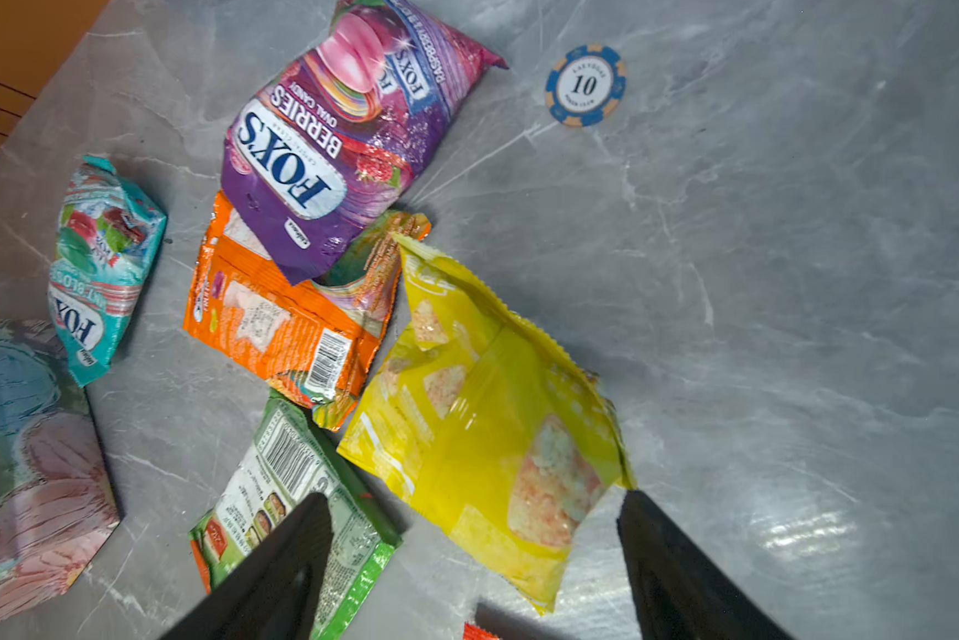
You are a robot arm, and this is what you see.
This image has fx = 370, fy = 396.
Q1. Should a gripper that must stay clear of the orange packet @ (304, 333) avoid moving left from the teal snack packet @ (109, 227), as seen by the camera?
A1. no

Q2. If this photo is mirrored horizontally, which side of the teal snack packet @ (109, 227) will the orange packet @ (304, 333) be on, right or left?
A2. left

